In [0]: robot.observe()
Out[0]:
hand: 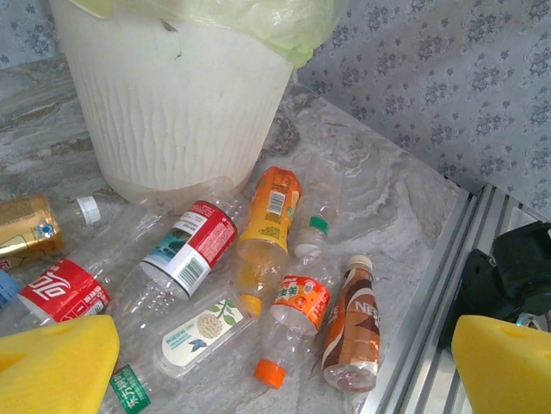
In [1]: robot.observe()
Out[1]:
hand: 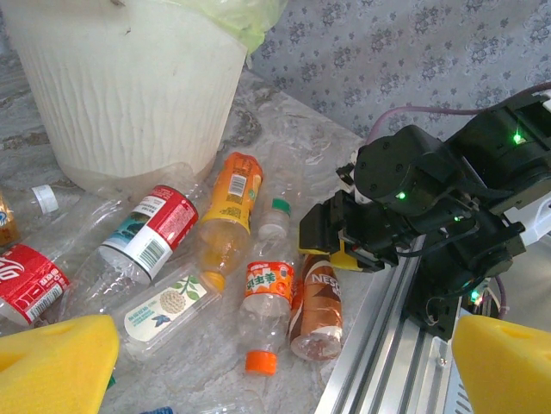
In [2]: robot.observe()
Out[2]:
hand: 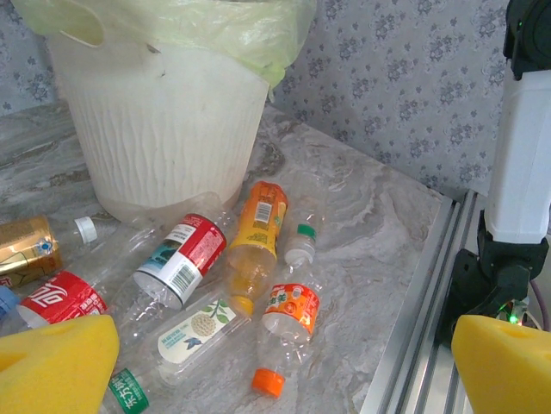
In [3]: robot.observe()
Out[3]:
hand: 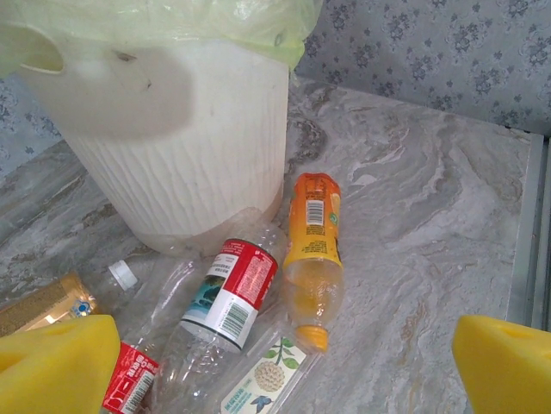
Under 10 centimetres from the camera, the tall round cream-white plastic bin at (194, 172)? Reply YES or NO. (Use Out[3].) NO
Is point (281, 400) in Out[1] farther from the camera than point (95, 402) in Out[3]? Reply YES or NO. YES
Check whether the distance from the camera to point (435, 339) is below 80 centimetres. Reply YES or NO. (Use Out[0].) YES
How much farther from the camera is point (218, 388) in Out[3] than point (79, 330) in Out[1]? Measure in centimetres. 19.1 centimetres
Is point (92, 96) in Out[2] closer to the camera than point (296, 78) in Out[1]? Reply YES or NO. YES
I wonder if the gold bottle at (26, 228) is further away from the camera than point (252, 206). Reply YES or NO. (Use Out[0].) NO
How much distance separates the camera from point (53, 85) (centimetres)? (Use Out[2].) 61.5 centimetres
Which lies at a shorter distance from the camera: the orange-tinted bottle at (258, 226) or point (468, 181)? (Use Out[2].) the orange-tinted bottle at (258, 226)
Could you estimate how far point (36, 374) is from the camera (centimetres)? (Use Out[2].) 6.5 centimetres
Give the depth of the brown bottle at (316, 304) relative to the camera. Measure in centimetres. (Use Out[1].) 35.8 centimetres
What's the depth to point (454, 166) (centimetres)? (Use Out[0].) 72.0 centimetres
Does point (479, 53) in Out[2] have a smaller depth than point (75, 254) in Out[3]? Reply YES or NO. NO
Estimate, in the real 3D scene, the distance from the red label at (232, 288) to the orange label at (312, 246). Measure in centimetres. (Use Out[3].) 9.0 centimetres
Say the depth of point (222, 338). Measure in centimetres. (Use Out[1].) 36.4 centimetres
